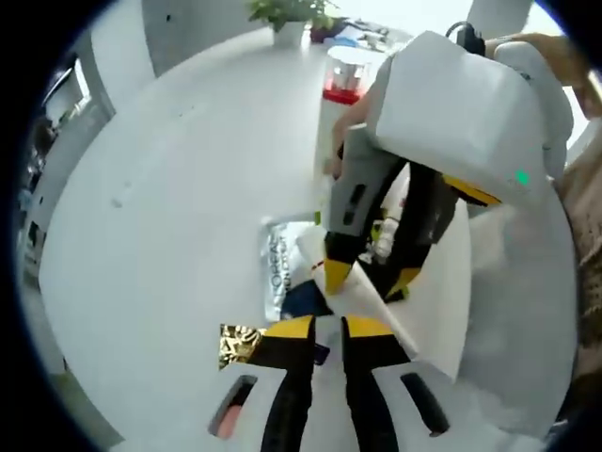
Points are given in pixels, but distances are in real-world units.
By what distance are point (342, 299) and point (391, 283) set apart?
4.7cm

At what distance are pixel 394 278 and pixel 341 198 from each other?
0.294ft

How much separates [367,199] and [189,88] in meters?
0.643

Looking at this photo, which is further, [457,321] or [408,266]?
[457,321]

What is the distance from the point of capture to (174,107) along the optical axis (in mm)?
336

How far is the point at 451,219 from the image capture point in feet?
0.404

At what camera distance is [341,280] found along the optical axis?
15.2 centimetres

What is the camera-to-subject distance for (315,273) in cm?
19.6

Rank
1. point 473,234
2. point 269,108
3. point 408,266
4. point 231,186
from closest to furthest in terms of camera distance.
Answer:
point 408,266 → point 231,186 → point 473,234 → point 269,108

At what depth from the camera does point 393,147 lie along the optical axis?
0.065 m

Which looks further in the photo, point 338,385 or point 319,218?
point 319,218

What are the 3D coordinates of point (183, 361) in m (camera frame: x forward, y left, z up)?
(0.151, 0.156, -0.147)

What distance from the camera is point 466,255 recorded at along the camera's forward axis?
0.772 ft

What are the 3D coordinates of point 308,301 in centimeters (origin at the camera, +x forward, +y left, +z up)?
(19.5, 1.3, -7.1)

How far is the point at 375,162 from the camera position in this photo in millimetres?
99

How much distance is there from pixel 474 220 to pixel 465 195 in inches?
12.21

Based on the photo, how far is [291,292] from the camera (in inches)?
7.77

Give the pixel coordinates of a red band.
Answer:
(341, 96)
